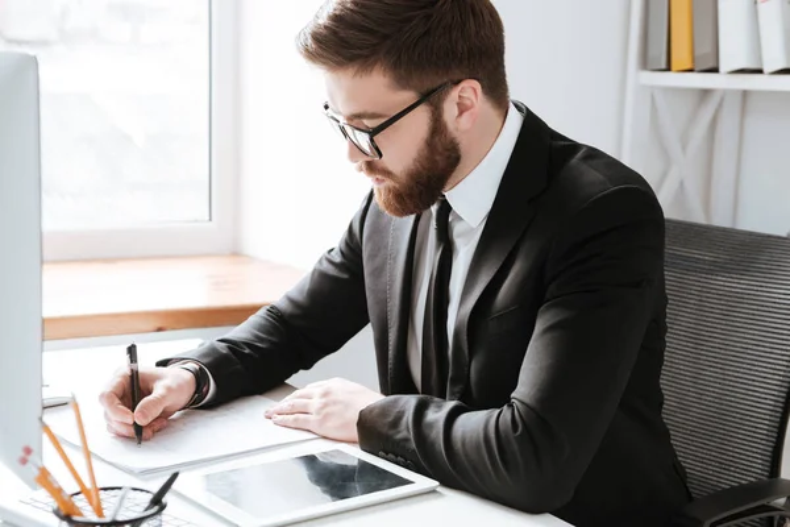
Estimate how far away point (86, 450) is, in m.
1.41
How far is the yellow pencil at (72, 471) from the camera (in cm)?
141.4
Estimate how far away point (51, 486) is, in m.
1.38
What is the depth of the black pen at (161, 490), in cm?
141.2
